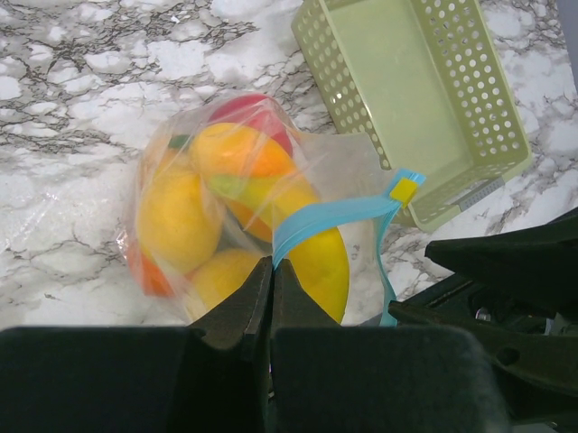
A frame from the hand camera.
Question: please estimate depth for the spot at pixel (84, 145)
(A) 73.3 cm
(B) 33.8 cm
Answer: (B) 33.8 cm

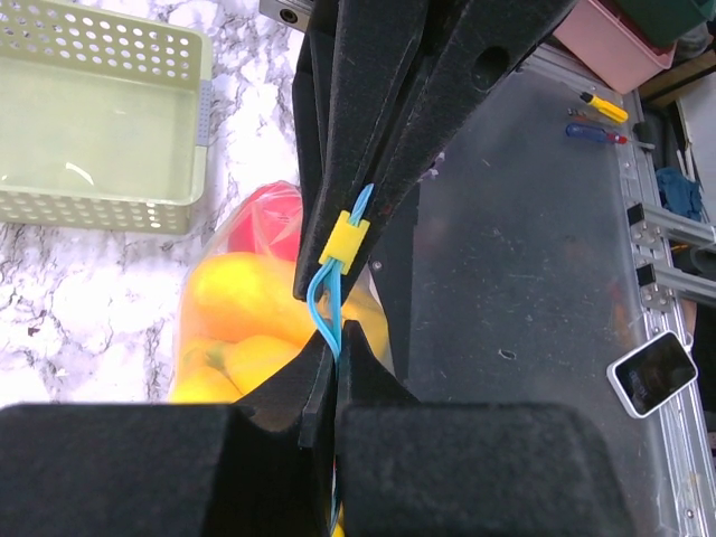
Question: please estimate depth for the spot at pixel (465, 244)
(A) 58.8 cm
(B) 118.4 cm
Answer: (A) 58.8 cm

